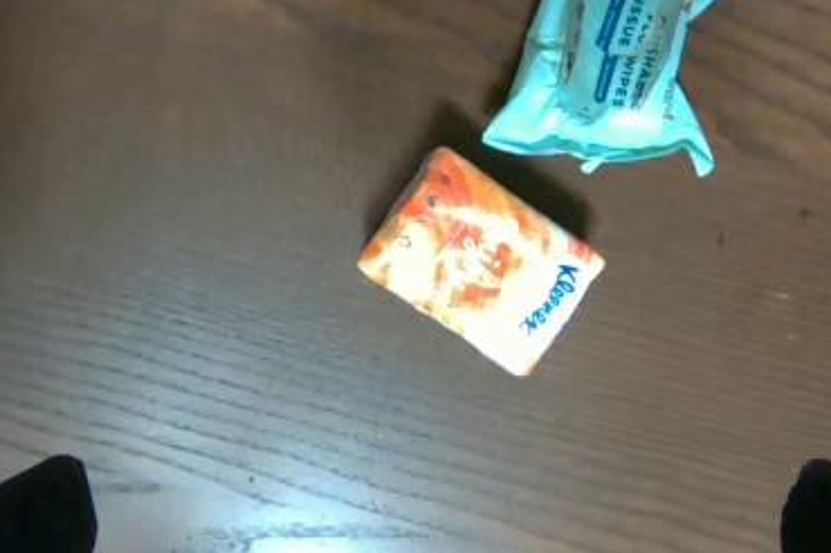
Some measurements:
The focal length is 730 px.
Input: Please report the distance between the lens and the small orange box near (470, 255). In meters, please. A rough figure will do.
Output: 0.26
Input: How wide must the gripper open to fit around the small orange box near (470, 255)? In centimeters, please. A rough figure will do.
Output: 5
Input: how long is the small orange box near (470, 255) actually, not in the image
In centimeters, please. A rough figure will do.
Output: 7
